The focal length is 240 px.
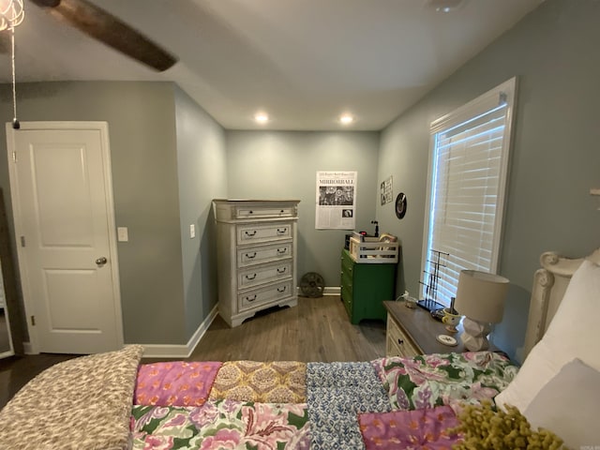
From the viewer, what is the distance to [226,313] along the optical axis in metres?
2.86

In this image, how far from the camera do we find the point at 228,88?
2.11 m

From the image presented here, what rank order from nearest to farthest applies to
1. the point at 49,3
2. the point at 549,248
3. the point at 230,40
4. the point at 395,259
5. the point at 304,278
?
the point at 49,3 < the point at 549,248 < the point at 230,40 < the point at 395,259 < the point at 304,278

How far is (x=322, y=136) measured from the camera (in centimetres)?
347

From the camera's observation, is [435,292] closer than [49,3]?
No

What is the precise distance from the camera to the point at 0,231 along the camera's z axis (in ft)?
6.81

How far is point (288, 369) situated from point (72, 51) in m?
2.36

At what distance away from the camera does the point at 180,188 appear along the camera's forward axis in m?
2.11

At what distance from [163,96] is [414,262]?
274 cm

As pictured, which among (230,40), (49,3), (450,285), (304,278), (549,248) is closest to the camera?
(49,3)

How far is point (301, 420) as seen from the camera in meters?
0.86

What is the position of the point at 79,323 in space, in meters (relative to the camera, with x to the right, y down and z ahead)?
(-2.04, 0.91, 2.21)

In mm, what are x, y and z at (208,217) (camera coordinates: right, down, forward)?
(-1091, -84, 2855)

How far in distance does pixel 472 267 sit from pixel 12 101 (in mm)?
3874

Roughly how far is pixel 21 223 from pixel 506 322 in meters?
3.71

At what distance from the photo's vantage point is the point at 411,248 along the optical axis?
2475 mm

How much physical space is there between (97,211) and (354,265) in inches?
101

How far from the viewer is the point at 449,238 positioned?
191cm

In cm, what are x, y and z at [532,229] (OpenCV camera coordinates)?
(115, 2, 118)

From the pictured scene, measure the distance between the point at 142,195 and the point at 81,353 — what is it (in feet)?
5.31

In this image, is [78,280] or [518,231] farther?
[78,280]

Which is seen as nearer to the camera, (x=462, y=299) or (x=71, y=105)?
(x=462, y=299)

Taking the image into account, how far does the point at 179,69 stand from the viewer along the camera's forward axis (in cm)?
179
